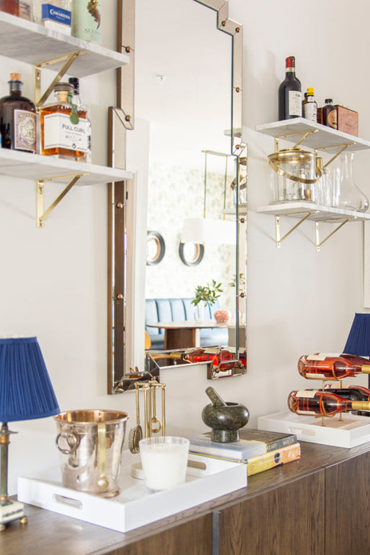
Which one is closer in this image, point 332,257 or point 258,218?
point 258,218

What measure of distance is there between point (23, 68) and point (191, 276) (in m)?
0.79

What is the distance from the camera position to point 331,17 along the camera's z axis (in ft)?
9.15

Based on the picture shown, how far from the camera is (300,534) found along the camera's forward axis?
1.66 meters

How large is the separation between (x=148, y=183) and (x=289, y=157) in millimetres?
655

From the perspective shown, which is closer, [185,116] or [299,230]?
[185,116]

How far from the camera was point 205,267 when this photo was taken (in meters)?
2.06

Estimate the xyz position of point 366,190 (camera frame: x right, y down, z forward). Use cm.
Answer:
(88, -42, 306)

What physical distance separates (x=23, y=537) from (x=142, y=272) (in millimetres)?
806

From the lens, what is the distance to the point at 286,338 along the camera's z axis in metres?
2.48

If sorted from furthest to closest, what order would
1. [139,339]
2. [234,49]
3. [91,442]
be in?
[234,49] > [139,339] > [91,442]

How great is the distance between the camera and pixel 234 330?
2188 mm

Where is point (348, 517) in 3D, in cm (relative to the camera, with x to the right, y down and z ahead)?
(49, 71, 186)

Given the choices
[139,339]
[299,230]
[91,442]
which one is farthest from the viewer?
[299,230]

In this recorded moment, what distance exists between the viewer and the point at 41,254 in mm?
1592

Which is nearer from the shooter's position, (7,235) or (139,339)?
(7,235)

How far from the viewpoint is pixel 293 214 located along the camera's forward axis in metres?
2.41

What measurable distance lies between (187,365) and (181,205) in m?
0.51

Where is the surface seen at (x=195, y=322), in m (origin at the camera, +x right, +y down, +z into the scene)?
(0.03, 0.15, 2.03)

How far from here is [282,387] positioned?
2.45 meters

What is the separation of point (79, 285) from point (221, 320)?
2.06 ft

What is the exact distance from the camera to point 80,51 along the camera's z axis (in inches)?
56.4

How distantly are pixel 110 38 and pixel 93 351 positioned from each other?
875mm
